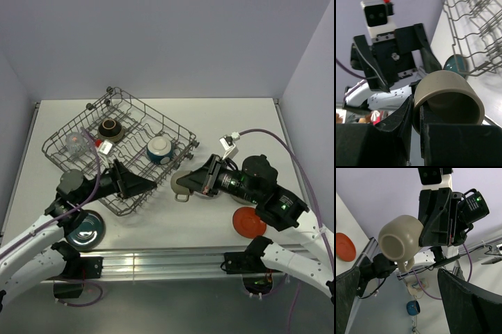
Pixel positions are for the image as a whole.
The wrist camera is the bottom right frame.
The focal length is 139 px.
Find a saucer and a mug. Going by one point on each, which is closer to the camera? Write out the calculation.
Saucer: at (343, 246), depth: about 52.5 cm
Mug: at (398, 237), depth: about 17.8 cm
Comparison: 17.8 < 52.5
Closer to the camera: mug
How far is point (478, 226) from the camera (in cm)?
76.5
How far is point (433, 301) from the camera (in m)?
1.153
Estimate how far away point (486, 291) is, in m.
0.084
